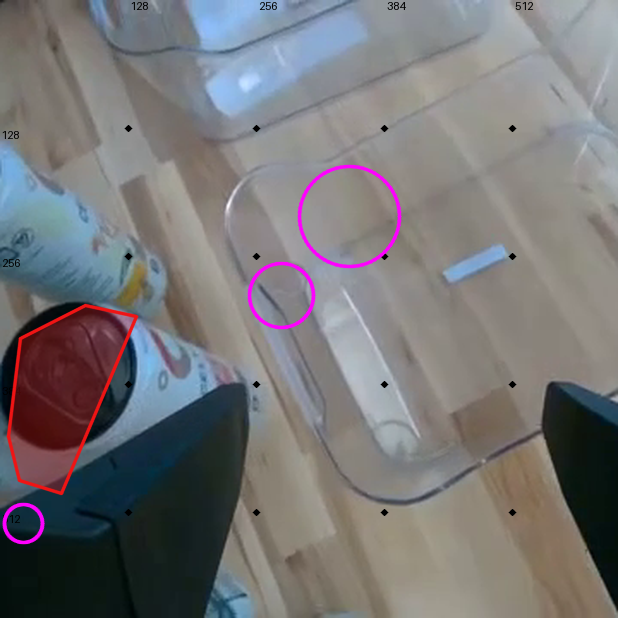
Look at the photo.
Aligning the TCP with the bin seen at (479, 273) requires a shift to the right.
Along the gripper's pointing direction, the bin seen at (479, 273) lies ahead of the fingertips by 23.8 centimetres.
